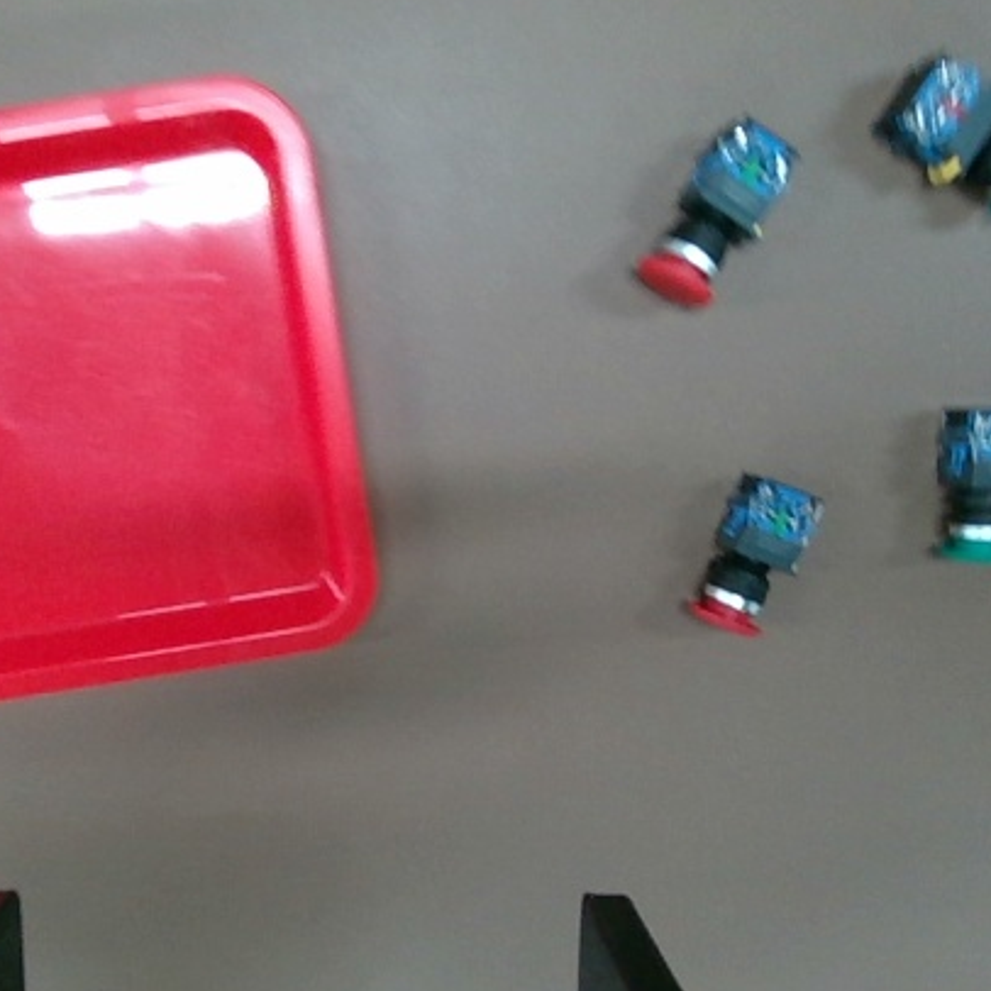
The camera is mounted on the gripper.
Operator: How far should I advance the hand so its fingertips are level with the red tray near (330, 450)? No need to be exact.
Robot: Approx. 29 centimetres.
